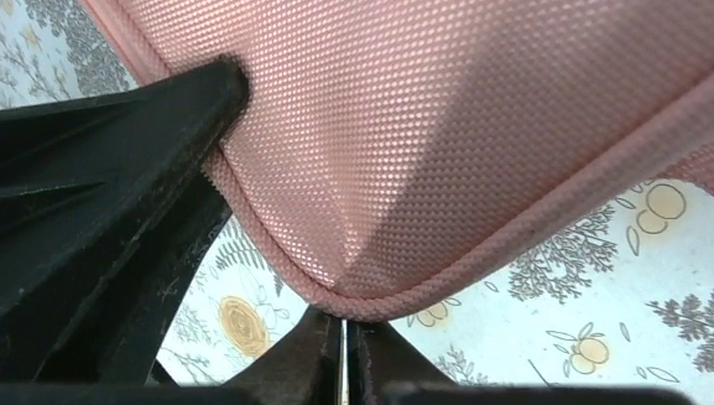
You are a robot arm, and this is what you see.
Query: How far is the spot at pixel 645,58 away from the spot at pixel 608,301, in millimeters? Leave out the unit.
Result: 112
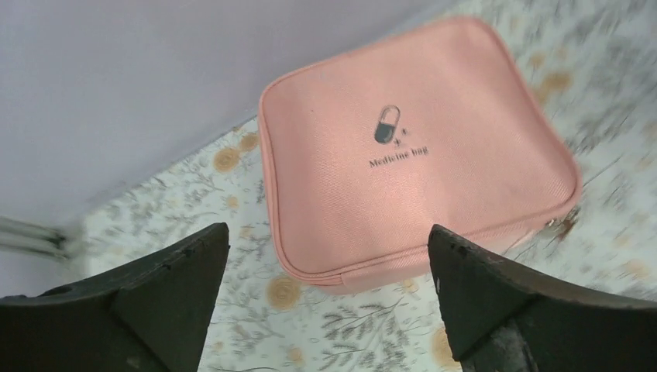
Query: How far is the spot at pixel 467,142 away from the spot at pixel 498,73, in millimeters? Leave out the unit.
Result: 77
